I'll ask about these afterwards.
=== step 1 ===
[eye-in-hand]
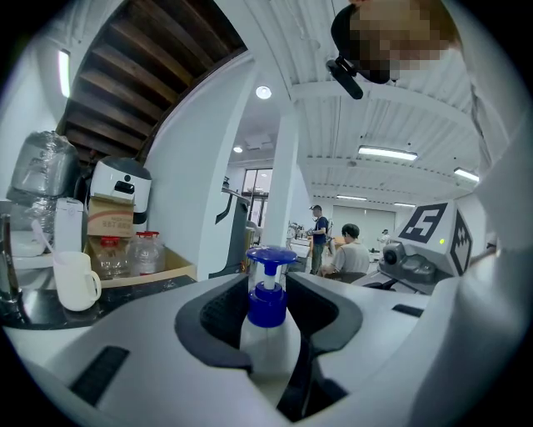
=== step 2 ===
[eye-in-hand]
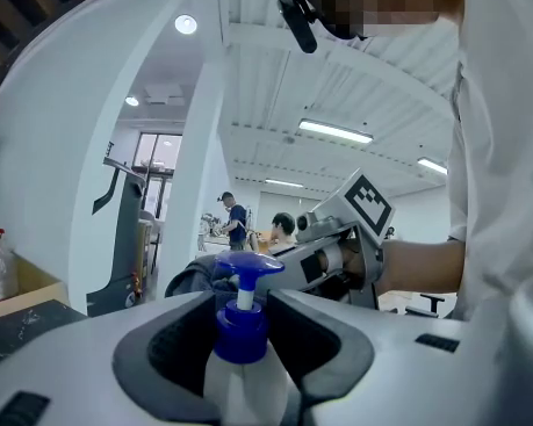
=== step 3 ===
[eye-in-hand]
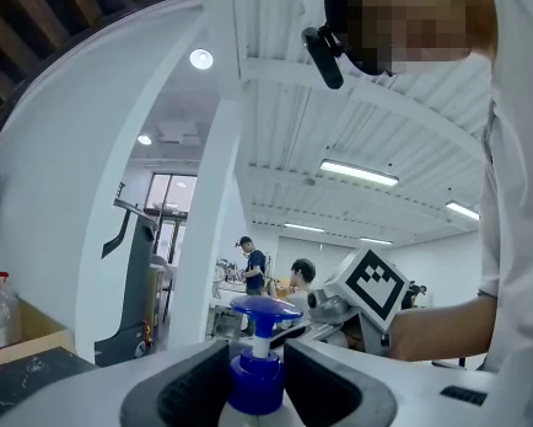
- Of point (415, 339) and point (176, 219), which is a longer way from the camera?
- Point (176, 219) sits farther back.
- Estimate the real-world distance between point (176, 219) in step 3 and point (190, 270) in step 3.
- That's roughly 5.33 m.
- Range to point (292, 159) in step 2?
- Maybe 4.19 m.
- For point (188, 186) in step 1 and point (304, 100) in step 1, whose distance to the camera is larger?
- Farther: point (304, 100) in step 1
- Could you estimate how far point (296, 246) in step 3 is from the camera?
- About 5.10 m from the camera.
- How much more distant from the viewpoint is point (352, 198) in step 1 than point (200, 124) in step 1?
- 3.10 m more distance.
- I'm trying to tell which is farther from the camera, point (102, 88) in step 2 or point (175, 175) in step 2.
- Point (175, 175) in step 2, by depth.
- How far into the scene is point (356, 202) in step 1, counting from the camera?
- 4.21 m from the camera.
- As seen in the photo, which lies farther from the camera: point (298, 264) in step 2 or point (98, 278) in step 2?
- point (98, 278) in step 2
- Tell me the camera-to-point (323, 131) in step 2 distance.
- Its depth is about 2.34 m.
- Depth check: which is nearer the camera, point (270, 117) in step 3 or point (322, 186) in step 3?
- Point (270, 117) in step 3, by the look of it.
